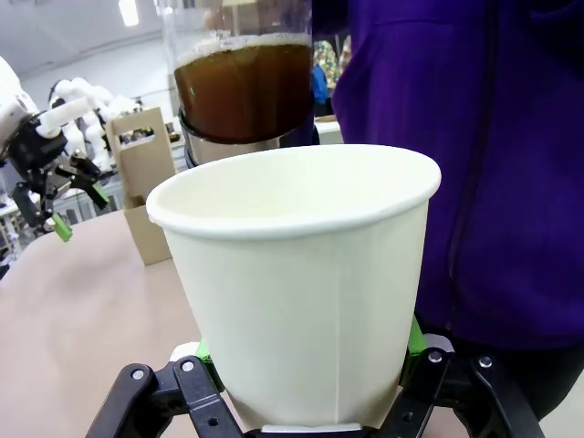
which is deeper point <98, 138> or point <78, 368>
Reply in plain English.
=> Of point <98, 138> and point <78, 368>, the one sitting further away is point <98, 138>.
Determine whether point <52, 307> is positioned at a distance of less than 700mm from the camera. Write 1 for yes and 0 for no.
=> 1
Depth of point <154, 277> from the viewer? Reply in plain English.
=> The picture puts point <154, 277> at a depth of 434mm.
